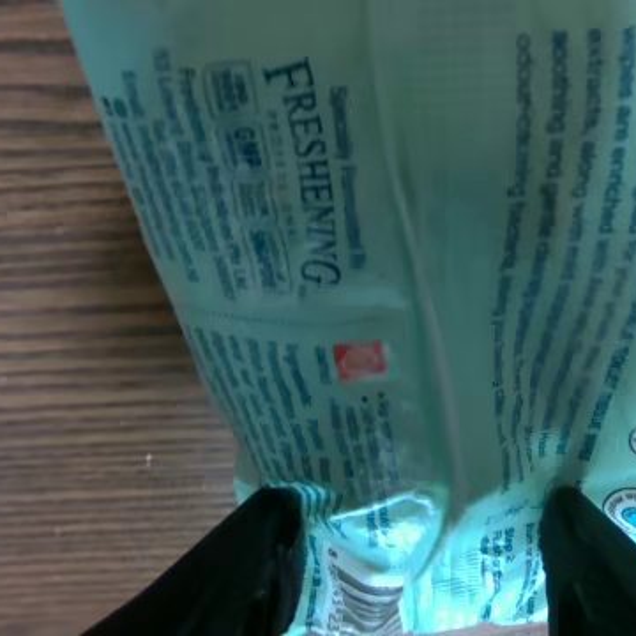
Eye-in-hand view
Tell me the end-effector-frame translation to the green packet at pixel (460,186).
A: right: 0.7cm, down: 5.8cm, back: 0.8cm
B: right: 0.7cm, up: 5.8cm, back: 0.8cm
B
